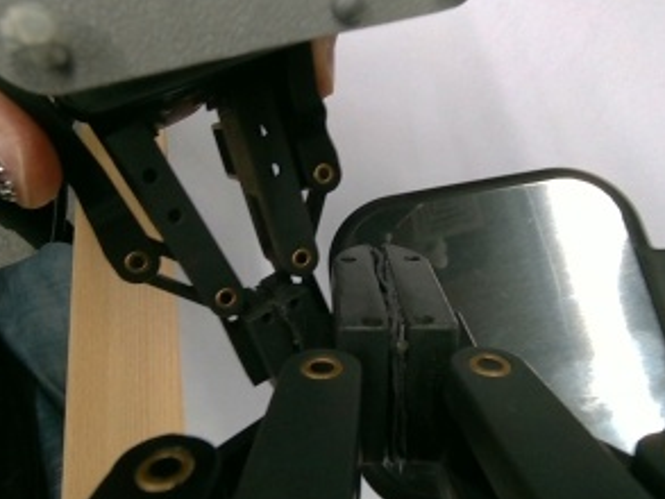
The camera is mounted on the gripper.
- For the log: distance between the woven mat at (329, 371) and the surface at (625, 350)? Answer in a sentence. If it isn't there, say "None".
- None
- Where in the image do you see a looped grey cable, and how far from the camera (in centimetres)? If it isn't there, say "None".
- None
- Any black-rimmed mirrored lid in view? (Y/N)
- Y
